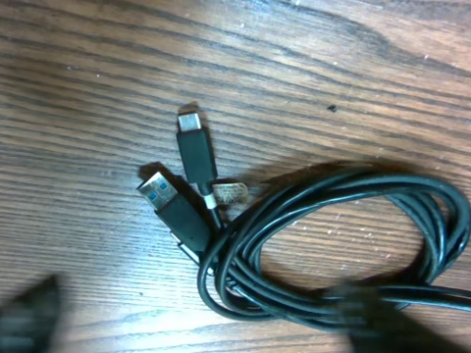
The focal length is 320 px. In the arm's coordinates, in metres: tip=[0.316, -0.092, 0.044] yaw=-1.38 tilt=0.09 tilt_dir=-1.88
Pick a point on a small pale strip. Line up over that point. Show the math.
Small pale strip: at (230, 191)
Going straight down, the gripper lands at: (192, 198)
Offset right in the picture ≈ 0.017 m
Offset up in the picture ≈ 0.002 m
Picture right, in the arm's axes = (cos(yaw), sin(yaw)) = (cos(-1.38), sin(-1.38)) = (0.190, -0.982)
Picture up, in the arm's axes = (-sin(yaw), cos(yaw)) = (0.982, 0.190)
Move = offset right * picture right + offset up * picture up = 0.017 * (0.190, -0.982) + 0.002 * (0.982, 0.190) = (0.005, -0.016) m
New position = tip + move = (0.316, -0.092) + (0.005, -0.016) = (0.321, -0.108) m
Length of the move = sqrt(0.005^2 + (-0.016)^2) = 0.017 m
Lined up before moving (within 0.02 m)? 0.017 < 0.02, so yes
